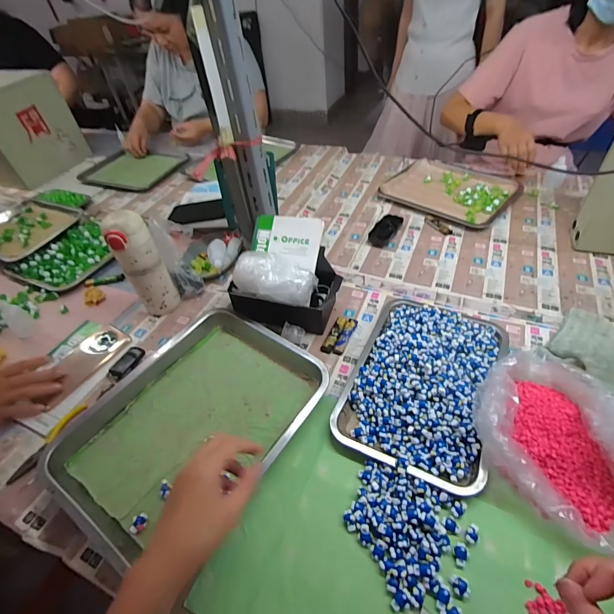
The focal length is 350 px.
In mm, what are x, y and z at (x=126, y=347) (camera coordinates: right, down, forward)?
(-339, 77, 658)

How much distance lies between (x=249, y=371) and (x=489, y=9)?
5.146ft

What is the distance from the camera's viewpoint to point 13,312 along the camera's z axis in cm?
73.5

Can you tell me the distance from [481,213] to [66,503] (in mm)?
982

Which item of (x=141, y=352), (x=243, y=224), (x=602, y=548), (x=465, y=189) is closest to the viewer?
(x=602, y=548)

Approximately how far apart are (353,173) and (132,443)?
95.5 centimetres

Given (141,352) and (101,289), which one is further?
(101,289)

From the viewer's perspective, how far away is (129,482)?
19.33 inches

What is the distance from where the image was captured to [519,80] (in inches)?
40.39

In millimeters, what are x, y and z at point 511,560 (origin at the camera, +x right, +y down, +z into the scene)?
(227, 282, 389)

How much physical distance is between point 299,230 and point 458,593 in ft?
1.908

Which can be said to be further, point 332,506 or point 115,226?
point 115,226

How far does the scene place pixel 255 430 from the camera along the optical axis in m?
0.538

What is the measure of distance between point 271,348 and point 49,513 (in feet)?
1.239

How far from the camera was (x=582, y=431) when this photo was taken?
45.6 centimetres

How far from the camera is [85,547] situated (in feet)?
1.452

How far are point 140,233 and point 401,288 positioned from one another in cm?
50.8

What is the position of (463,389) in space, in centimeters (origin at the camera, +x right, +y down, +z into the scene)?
(22.4, 11.8, 50.2)

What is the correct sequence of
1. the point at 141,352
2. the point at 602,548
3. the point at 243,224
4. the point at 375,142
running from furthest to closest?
the point at 375,142, the point at 243,224, the point at 141,352, the point at 602,548

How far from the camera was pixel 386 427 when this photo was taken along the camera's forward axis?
0.501m

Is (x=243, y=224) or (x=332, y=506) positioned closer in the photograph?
(x=332, y=506)

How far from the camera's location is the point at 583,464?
430 mm

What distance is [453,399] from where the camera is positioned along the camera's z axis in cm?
49.9
